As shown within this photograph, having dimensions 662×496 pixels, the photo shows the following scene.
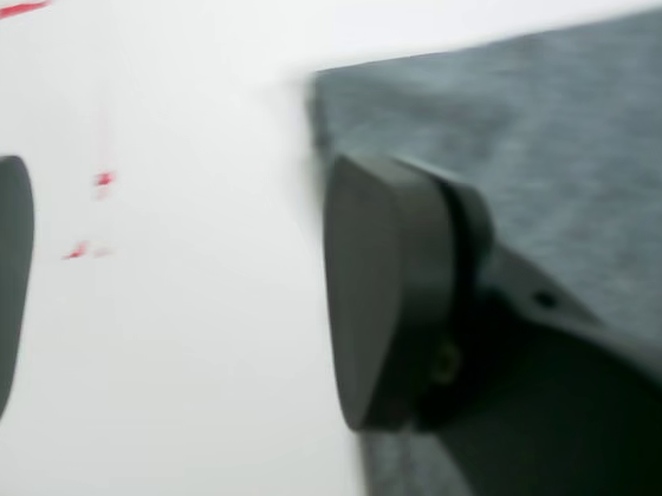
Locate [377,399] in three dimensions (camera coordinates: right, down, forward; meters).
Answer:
(0.006, 0.020, 0.089)

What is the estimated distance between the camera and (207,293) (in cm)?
30.2

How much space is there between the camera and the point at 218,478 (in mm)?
282

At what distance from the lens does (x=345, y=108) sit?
12.44 inches

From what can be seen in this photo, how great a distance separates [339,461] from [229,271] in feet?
0.319

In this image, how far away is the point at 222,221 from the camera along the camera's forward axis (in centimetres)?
31.0

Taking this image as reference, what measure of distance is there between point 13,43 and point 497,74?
26.1 cm

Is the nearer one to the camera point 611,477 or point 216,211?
point 611,477

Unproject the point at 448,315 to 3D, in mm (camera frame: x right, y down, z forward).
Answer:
(13, 8, 82)

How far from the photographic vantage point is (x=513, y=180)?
304 mm

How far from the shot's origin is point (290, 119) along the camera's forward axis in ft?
1.049

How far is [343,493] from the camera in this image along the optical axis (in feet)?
0.912

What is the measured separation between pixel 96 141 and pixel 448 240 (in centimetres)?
28.5

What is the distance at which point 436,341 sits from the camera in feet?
0.273

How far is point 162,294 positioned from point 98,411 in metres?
0.064

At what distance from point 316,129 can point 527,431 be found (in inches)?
9.86

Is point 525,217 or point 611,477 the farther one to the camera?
point 525,217

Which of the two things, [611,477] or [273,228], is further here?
[273,228]

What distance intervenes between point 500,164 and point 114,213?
0.184m

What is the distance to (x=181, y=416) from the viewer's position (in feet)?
0.950

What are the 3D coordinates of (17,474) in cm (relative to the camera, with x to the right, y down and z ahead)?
(-15.0, 11.0, 28.8)
